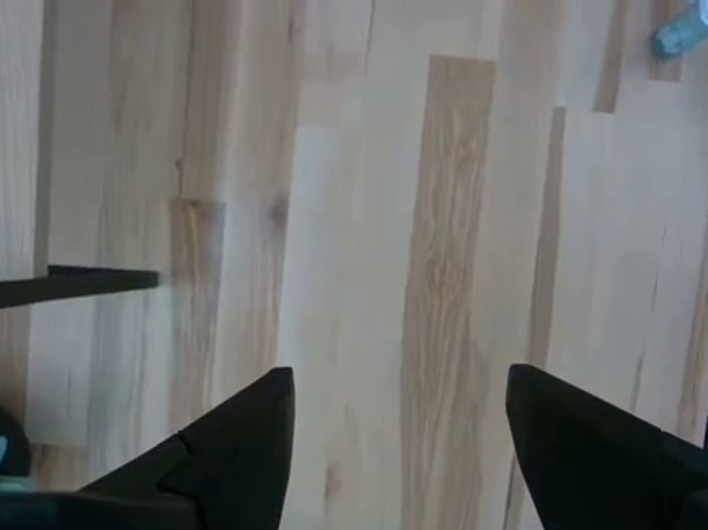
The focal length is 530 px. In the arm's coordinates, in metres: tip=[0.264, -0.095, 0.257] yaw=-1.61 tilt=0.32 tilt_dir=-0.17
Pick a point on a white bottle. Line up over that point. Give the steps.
White bottle: at (685, 30)
Spot straight below the gripper: (352, 313)
Offset right in the image ≈ 0.214 m
Offset up in the image ≈ 0.185 m
Image right, in the arm's axes = (cos(yaw), sin(yaw)) = (cos(-1.61), sin(-1.61)) = (-0.039, -0.999)
Image up, in the arm's axes = (-sin(yaw), cos(yaw)) = (0.999, -0.039)
Move = offset right × image right + offset up × image up = 0.214 × (-0.039, -0.999) + 0.185 × (0.999, -0.039) = (0.176, -0.221) m
New position = tip + move = (0.264, -0.095) + (0.176, -0.221) = (0.440, -0.316) m
Distance to move = √(0.176² + (-0.221)²) = 0.283 m
Already lined up (within 0.02 m)? 0.283 ≥ 0.02, so no
